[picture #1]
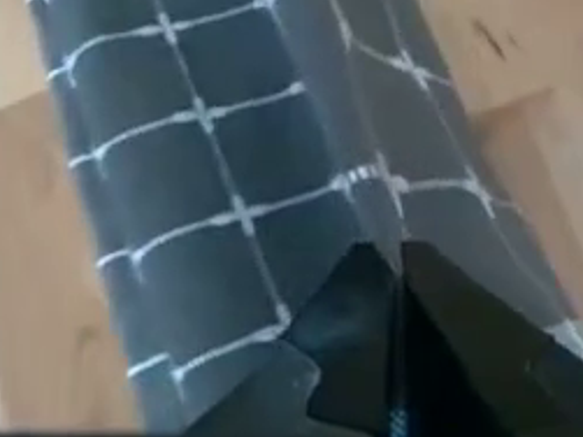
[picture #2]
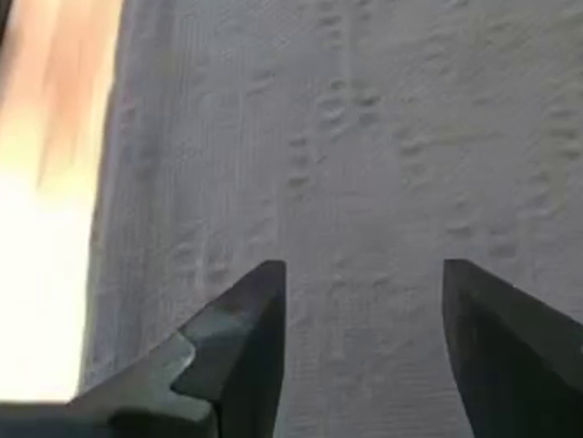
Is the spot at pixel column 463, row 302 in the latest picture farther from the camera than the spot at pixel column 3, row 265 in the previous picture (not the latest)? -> no
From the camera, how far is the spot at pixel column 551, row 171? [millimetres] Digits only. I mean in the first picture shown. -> 198
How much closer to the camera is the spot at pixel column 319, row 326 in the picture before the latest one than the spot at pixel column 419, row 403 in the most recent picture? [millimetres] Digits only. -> 59
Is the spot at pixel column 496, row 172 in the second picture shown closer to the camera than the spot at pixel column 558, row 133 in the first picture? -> yes
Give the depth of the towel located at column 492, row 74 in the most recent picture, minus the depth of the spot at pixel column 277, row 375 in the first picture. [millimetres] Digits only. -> 98
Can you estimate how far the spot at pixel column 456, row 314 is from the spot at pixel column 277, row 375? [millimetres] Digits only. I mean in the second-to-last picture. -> 23
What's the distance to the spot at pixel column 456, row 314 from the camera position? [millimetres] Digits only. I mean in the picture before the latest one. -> 80
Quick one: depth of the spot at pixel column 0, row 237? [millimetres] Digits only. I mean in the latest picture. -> 173
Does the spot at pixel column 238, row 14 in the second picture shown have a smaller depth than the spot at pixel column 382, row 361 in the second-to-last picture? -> no
